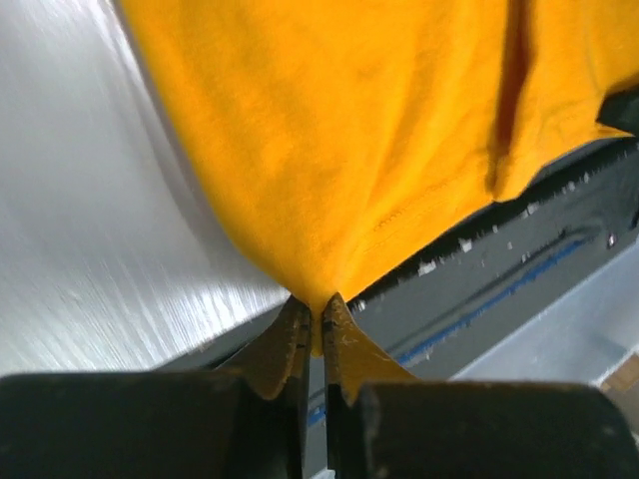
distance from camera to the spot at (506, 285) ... 26.2 centimetres.
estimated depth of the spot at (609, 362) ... 65.3 centimetres.
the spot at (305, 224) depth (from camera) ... 12.5 centimetres.
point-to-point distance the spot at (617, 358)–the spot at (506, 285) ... 58.1 centimetres.
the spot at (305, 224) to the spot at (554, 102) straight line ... 12.4 centimetres.
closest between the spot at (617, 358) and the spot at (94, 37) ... The spot at (94, 37).
